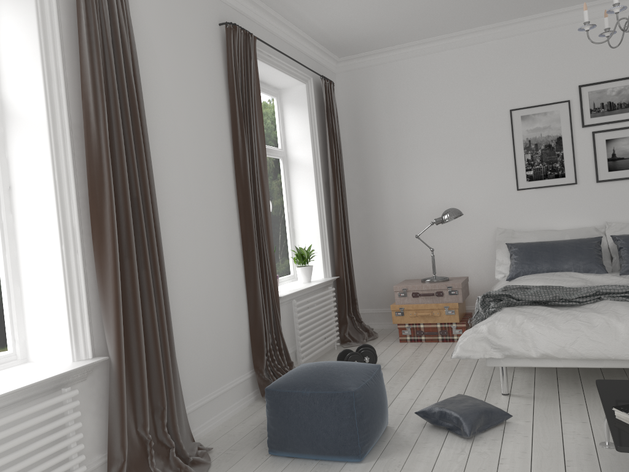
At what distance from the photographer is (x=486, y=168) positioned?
219 inches

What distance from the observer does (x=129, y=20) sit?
2.86m

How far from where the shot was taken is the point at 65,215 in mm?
2531

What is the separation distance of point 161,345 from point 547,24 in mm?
4707

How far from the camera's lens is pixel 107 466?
8.27ft

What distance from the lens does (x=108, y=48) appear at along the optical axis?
2655 millimetres

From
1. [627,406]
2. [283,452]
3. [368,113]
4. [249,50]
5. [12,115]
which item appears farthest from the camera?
[368,113]

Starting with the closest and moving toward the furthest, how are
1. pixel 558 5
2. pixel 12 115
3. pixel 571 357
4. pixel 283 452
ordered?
pixel 12 115, pixel 283 452, pixel 571 357, pixel 558 5

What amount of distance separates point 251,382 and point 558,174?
357 cm

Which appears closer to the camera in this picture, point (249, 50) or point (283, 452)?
point (283, 452)

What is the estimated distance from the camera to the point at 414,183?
5864 millimetres

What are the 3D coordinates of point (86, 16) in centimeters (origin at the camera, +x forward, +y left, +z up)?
(262, 109, 105)

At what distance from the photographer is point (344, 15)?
481 centimetres

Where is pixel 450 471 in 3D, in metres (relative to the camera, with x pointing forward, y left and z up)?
(2.54, -0.63, -1.10)

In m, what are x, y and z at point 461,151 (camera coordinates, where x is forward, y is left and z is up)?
(5.66, -1.52, 0.88)

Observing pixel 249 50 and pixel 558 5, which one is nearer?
pixel 249 50

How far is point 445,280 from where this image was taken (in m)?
5.24

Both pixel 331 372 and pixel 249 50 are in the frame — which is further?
pixel 249 50

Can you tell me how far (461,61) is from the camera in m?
5.61

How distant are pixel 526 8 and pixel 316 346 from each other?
366 centimetres

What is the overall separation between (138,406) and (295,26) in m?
3.64

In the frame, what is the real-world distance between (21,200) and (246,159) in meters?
1.65

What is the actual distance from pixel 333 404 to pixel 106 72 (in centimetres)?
199
